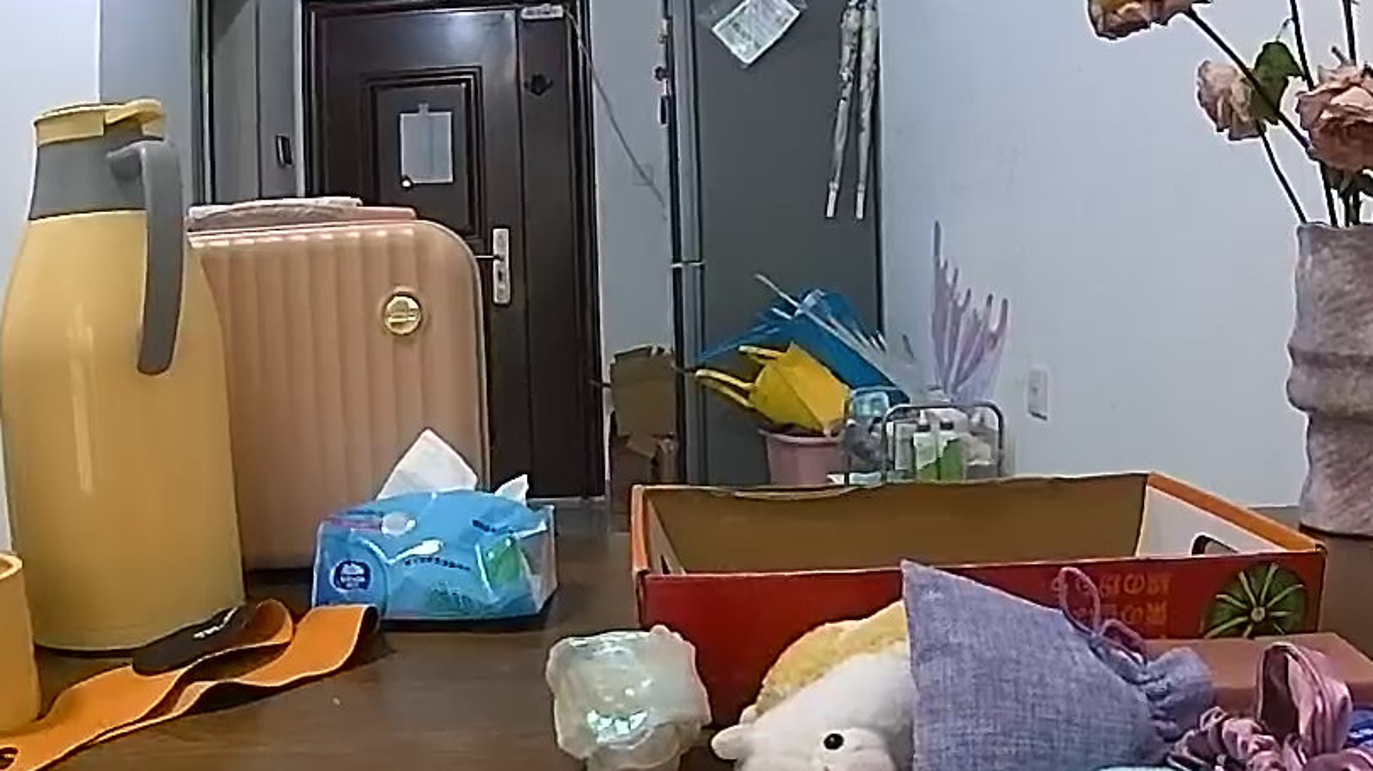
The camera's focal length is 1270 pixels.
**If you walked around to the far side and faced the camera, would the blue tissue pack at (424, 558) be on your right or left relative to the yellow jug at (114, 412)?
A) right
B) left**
B

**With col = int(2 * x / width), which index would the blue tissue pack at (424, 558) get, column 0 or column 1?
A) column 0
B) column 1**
A

